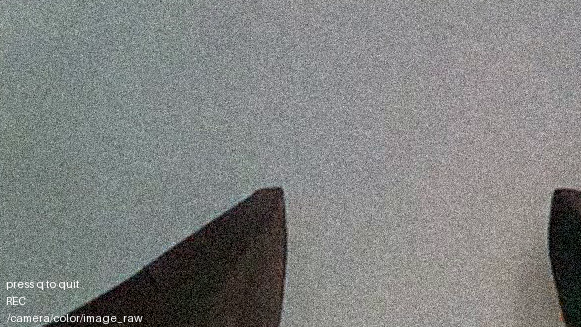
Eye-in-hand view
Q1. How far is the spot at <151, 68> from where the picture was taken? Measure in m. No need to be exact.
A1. 0.27

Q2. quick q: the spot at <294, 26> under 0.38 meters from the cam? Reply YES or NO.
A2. YES

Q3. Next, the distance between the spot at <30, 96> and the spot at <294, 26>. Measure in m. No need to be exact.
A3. 0.11

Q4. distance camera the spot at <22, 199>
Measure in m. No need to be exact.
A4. 0.27

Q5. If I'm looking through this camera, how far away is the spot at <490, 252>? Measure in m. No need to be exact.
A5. 0.28

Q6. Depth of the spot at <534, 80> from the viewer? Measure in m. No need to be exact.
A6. 0.28

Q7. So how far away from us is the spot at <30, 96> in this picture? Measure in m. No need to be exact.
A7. 0.27

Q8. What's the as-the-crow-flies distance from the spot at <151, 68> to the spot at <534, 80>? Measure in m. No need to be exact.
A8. 0.17

